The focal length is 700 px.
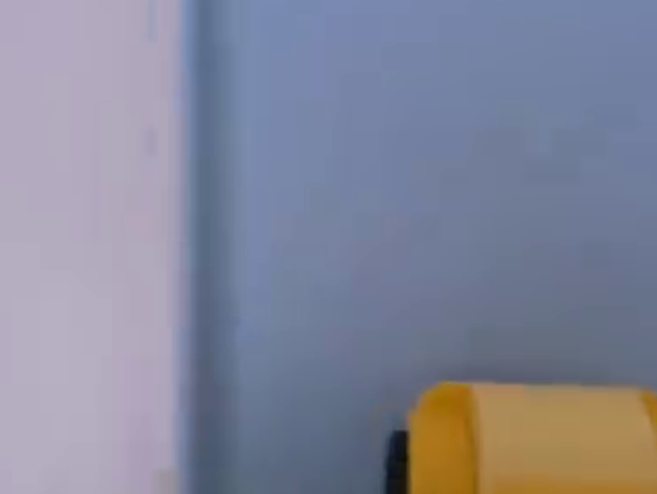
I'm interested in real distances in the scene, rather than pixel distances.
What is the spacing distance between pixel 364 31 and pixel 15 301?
4.06 inches

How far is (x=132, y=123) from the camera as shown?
0.173 metres

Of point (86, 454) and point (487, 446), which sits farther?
point (86, 454)

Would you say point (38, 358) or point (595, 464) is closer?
point (595, 464)

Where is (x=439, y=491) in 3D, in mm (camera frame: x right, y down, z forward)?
(19, 42, 116)

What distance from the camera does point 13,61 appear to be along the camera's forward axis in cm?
17.7

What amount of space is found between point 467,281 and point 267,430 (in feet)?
0.187

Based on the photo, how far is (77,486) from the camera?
16.1cm

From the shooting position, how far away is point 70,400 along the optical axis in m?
0.164

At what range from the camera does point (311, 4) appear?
0.172m

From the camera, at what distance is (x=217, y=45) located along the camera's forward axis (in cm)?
17.4

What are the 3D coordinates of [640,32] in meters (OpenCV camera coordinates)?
(0.077, -0.053, 0.167)

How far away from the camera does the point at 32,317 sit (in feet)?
0.549

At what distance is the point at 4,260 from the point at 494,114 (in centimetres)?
11.9

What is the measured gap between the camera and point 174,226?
6.65 inches

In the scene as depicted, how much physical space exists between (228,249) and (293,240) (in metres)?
0.015

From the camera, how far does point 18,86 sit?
176mm

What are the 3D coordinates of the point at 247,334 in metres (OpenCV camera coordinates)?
(-0.018, 0.020, 0.161)

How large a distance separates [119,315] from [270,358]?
0.036 meters

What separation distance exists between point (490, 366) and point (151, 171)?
92 millimetres
